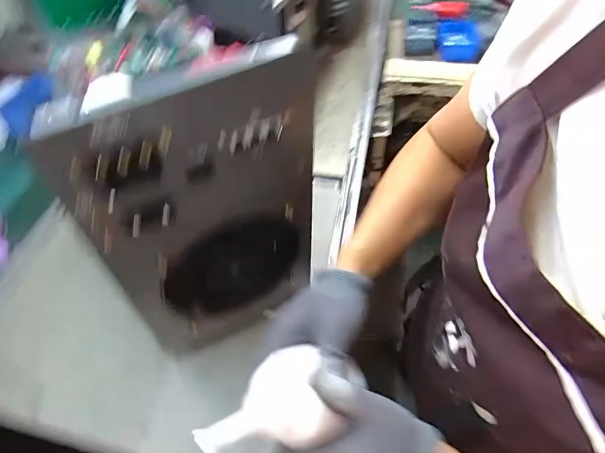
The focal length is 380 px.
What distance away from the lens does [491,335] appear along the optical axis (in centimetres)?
27.3

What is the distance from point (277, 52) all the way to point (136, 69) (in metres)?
0.338

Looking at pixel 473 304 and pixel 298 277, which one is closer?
pixel 473 304

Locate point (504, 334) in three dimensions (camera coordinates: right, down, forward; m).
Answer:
(0.130, 0.071, 0.263)

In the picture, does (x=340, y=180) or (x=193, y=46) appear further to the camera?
(x=340, y=180)

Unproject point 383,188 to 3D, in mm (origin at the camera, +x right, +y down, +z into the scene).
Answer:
(89, -42, 437)

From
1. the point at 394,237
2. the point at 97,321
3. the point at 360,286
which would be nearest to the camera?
the point at 360,286

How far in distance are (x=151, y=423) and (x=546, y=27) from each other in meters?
0.629

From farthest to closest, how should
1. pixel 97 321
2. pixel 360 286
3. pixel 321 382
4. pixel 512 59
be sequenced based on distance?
pixel 97 321
pixel 360 286
pixel 321 382
pixel 512 59

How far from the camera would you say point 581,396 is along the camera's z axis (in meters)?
0.218

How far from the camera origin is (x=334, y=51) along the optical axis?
130.4 centimetres

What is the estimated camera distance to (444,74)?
109.9cm

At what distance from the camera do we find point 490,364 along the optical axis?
0.911 feet

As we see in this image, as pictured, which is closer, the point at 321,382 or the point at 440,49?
the point at 321,382

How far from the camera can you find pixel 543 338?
22.6 cm

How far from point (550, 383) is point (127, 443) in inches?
21.22

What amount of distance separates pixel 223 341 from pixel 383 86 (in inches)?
33.86

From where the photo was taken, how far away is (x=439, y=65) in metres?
1.109

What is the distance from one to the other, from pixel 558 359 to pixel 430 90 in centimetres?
102.6

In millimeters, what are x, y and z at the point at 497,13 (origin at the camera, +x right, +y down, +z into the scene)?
(591, -655, 1236)

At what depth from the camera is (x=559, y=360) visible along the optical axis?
0.224 metres

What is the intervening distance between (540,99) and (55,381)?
26.91 inches

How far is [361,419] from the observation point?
281 mm
